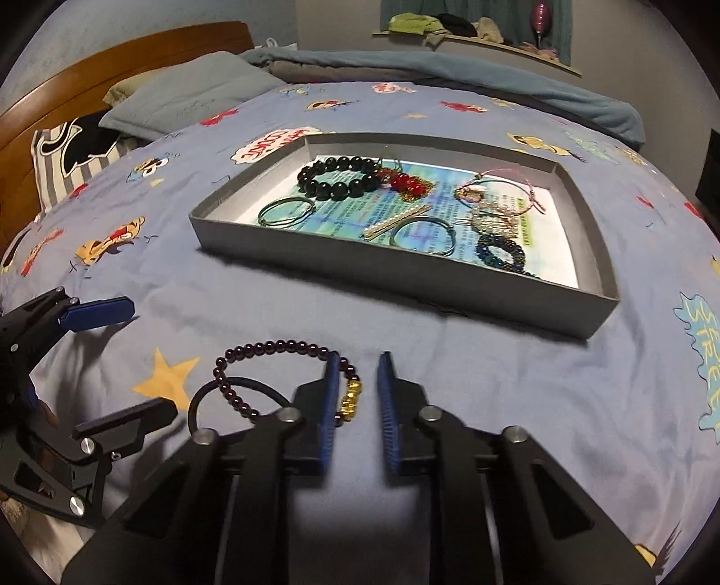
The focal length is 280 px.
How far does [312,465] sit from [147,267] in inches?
9.01

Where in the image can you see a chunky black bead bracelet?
[339, 177]

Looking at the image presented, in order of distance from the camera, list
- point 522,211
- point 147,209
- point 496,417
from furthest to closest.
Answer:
point 147,209
point 522,211
point 496,417

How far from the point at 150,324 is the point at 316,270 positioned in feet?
0.404

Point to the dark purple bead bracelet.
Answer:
(270,349)

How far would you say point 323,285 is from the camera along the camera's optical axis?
0.162 meters

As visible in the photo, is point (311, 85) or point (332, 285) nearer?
point (332, 285)

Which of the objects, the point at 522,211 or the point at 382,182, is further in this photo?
the point at 382,182

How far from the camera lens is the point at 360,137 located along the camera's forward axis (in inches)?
10.83

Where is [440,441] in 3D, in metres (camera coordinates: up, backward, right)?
(-0.041, -0.067, 0.024)

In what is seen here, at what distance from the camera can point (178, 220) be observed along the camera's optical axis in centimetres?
24.9

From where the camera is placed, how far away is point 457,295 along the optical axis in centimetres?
13.4

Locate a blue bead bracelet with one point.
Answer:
[500, 252]

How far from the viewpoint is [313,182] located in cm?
23.9

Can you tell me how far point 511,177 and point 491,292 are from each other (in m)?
0.187

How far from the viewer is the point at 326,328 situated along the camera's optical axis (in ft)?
0.462

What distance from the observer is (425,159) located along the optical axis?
264mm

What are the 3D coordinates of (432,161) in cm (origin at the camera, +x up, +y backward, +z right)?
(14.1, -26.2, 8.1)

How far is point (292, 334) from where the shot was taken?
140 mm

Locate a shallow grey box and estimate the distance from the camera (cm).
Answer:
[388, 284], 15.0 cm

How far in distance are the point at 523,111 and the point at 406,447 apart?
92.2cm
